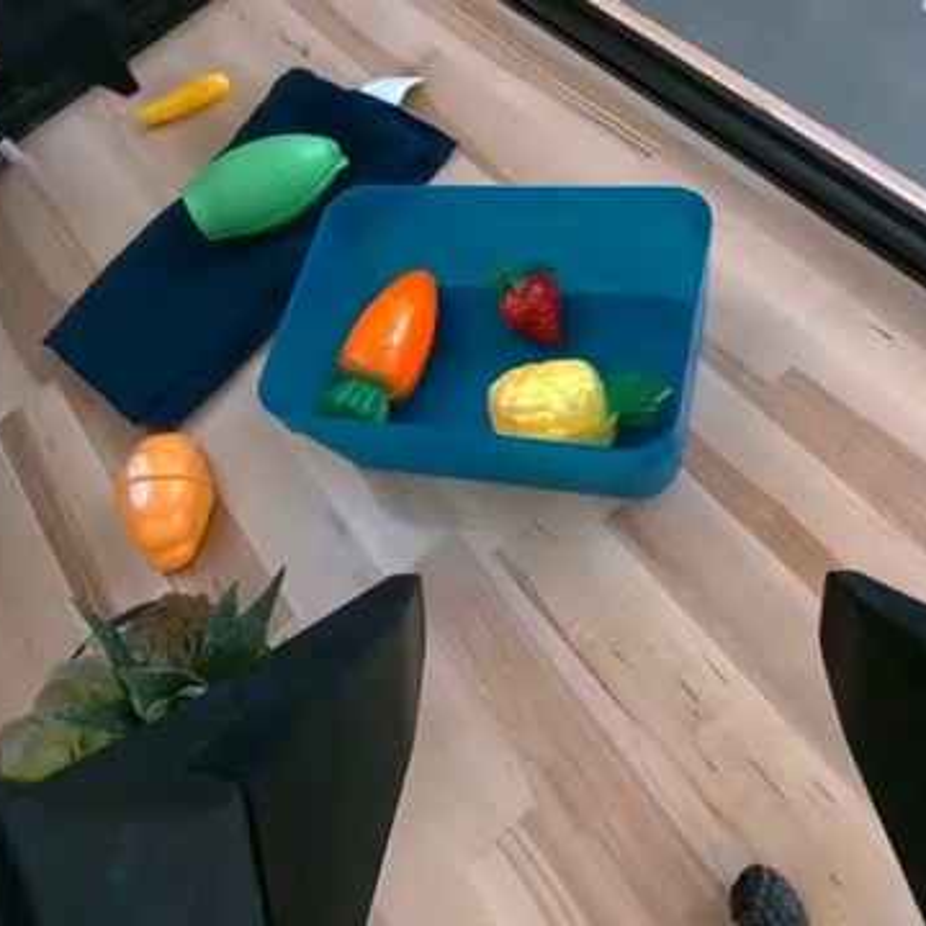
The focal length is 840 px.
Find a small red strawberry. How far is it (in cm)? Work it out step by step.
Position in the image: (528, 304)
Opposite edges: (529, 268), (529, 338)
Size in pixels = 338 − 268 = 70 px
True size ≈ 3.3 cm
Depth = focal length × true size / size in pixels = 840 × 3.3 / 70 = 39.6 cm
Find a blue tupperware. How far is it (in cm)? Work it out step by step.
Position in the image: (621, 235)
Opposite edges: (290, 301), (697, 348)
Size in pixels = √((697 − 290)² + (348 − 301)²) = 410 px
True size ≈ 19.1 cm
Depth = focal length × true size / size in pixels = 840 × 19.1 / 410 = 39.1 cm
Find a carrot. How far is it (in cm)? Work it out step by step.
Position in the image: (392, 335)
Opposite edges: (350, 332), (425, 360)
Size in pixels = √((425 − 350)² + (360 − 332)²) = 80 px
True size ≈ 3.8 cm
Depth = focal length × true size / size in pixels = 840 × 3.8 / 80 = 39.9 cm
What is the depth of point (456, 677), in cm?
35.9
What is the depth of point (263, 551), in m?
0.406
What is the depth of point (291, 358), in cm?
38.1
